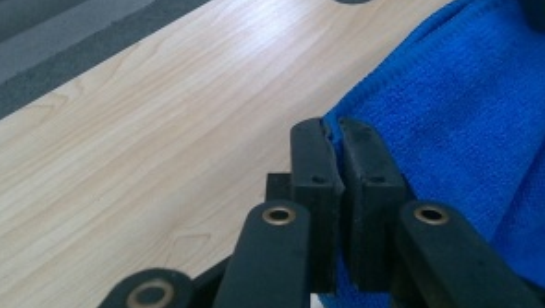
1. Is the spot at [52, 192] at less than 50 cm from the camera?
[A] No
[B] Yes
B
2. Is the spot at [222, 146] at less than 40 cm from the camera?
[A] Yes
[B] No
A
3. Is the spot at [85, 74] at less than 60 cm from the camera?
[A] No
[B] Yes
B
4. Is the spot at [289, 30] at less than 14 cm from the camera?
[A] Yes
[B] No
B
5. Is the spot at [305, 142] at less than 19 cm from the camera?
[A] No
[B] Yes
B
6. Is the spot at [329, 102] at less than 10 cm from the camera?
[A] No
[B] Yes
A
